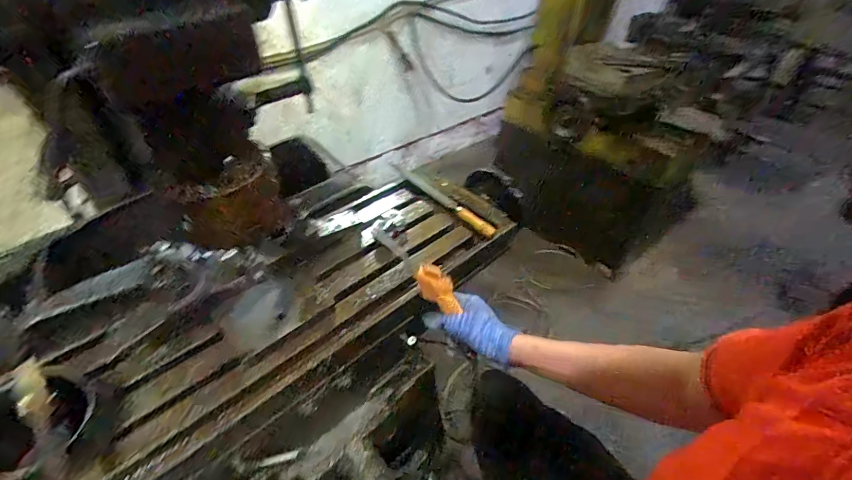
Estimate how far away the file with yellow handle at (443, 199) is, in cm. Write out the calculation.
Endpoints: (391, 165), (494, 235)
Actual size ~ 23.0 cm
Size in the image = sqrt((494 - 391)**2 + (235 - 165)**2) = 125 px
Focal length ~ 410 px
Depth = focal length * actual size / size in the image = 410 * 23.0 / 125 = 75.4 cm
